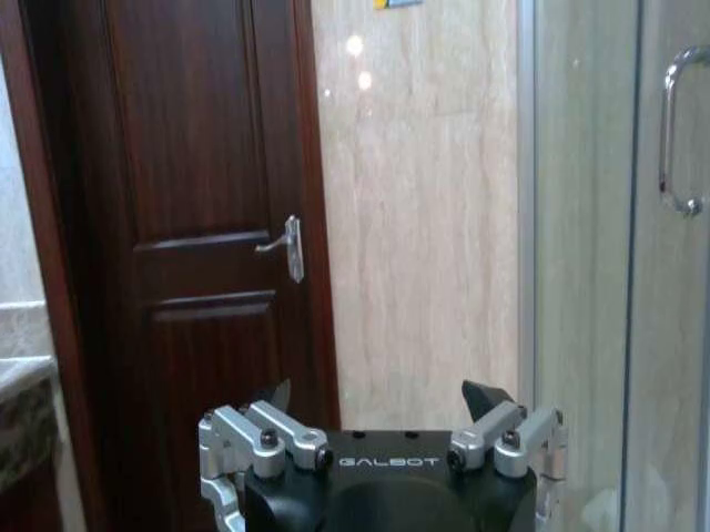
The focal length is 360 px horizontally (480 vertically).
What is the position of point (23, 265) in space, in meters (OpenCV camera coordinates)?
(-0.987, -0.006, 1.049)

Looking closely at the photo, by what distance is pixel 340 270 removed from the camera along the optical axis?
1003 mm

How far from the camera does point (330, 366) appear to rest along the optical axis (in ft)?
3.339

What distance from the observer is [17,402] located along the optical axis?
3.185ft

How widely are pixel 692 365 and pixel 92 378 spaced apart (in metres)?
1.433

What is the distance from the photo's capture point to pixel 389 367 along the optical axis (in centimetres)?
102.7

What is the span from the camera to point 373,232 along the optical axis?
3.236 feet

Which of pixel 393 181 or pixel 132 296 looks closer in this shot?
pixel 393 181

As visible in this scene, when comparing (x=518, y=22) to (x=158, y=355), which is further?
(x=158, y=355)

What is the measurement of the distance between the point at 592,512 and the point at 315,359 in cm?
68.6

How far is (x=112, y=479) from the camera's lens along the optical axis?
1.163 meters

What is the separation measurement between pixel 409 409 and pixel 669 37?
0.818m

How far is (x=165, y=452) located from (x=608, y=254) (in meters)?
1.340

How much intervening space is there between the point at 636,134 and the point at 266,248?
90.4 centimetres

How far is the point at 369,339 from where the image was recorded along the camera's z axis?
1.021 metres

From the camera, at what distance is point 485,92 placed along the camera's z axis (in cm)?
93.2

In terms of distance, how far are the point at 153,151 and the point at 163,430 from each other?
2.265 ft

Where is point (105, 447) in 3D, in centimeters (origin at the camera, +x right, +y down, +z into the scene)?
(-81.4, 43.1, 114.1)

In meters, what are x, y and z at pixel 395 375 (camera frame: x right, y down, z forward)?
(0.103, 0.228, 1.029)

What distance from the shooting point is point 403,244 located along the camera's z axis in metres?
0.986
